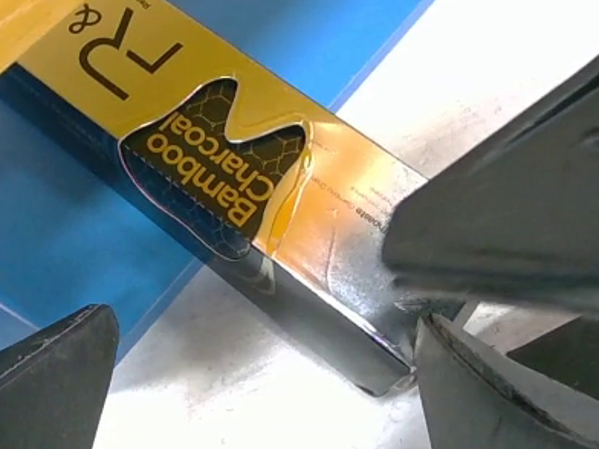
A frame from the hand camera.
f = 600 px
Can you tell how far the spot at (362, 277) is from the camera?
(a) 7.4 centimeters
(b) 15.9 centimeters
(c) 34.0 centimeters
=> b
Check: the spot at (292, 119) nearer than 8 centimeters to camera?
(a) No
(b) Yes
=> a
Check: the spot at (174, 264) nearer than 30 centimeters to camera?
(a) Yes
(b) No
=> a
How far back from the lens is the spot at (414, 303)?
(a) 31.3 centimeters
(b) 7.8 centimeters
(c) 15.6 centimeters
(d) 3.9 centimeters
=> c
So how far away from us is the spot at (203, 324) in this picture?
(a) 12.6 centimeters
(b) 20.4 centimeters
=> b
